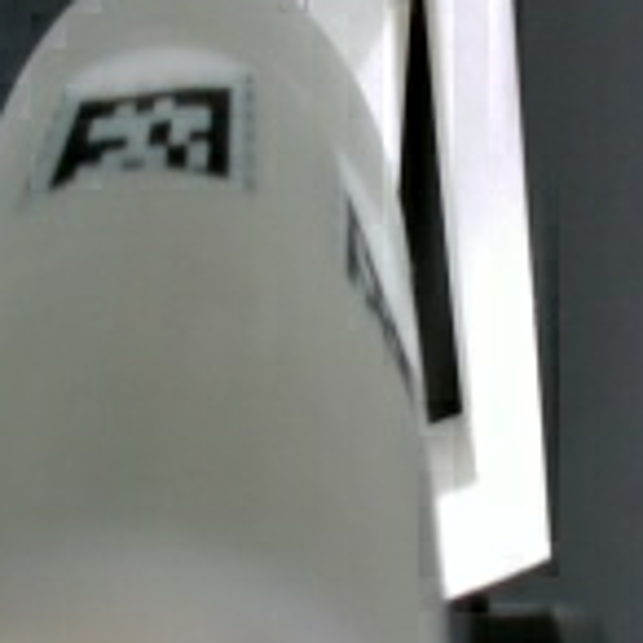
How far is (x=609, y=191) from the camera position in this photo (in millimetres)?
215

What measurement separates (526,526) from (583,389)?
0.041 meters

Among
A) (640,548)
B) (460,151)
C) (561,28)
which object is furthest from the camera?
(640,548)

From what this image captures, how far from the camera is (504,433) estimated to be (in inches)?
7.86

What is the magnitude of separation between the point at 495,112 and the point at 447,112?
0.043ft

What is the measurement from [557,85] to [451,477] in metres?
0.076

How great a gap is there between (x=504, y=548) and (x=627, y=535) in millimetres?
60

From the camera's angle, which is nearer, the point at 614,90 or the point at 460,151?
the point at 460,151

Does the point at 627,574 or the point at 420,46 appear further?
the point at 627,574

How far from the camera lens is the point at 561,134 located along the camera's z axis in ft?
0.697

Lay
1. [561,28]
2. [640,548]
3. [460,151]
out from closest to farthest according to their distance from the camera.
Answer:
[460,151] → [561,28] → [640,548]

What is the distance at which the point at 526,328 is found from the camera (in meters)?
0.193

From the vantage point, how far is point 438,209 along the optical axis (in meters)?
0.218

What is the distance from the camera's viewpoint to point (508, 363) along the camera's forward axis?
195 millimetres

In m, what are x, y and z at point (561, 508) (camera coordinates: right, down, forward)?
(0.083, 0.037, 0.236)

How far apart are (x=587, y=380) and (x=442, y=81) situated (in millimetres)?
87

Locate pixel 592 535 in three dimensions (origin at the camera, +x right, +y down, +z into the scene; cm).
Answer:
(9.5, 4.2, 23.7)

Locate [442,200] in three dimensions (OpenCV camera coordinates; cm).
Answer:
(3.8, -2.2, 21.7)

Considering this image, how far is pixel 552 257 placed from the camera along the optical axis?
0.721 ft

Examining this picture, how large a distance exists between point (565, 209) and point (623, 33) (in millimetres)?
35

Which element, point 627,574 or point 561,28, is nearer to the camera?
point 561,28

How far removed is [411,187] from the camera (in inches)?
8.53

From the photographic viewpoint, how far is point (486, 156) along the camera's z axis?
184 millimetres
